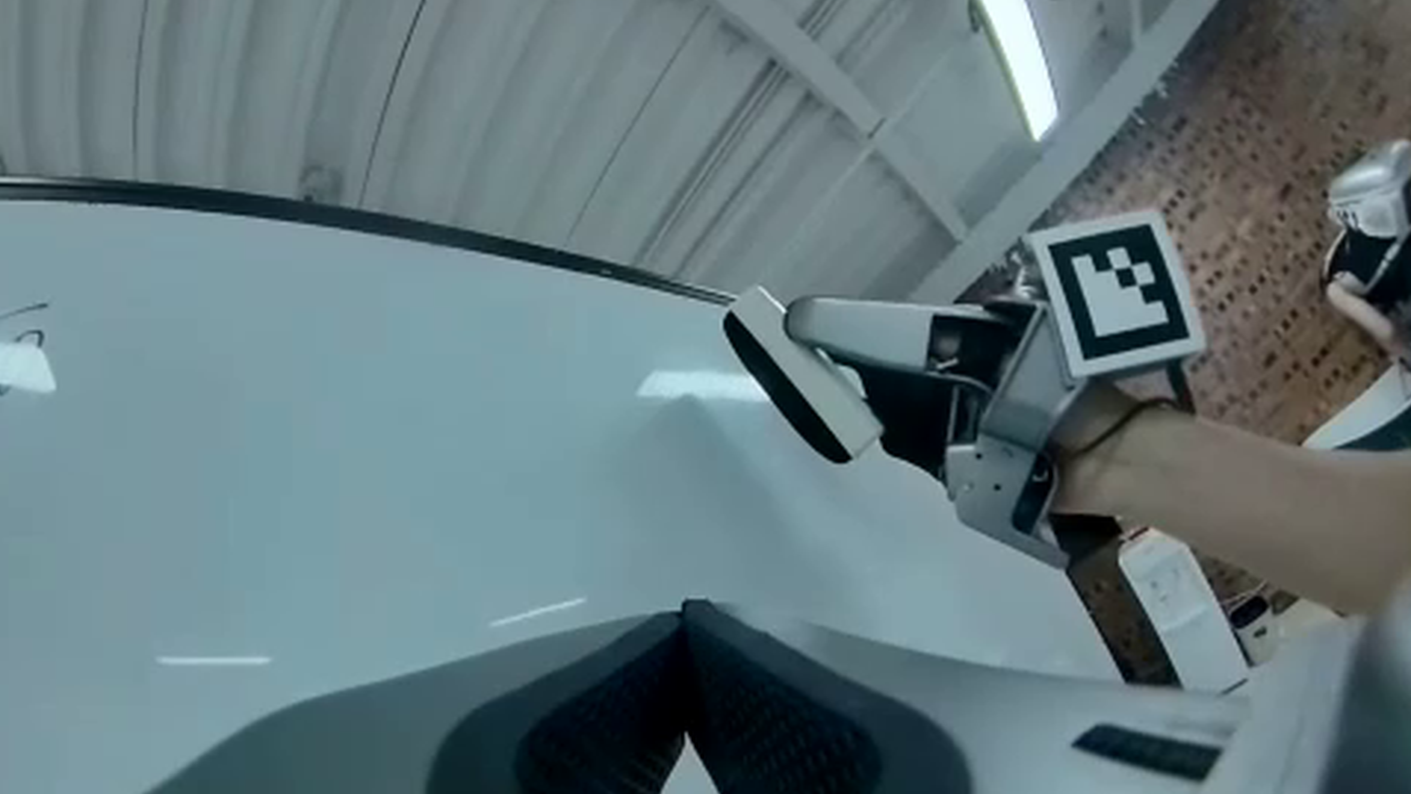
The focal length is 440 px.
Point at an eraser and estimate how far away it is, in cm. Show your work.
Pixel: (804, 382)
Endpoints: (730, 305), (864, 450)
Size in pixels = sqrt((864 - 730)^2 + (450 - 305)^2) = 197 px
Real size: about 10.8 cm
Distance from the camera = focal length * real size / size in pixels = 440 * 10.8 / 197 = 24.1 cm
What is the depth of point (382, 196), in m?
1.155
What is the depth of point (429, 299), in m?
0.206
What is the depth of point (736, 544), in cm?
21.5
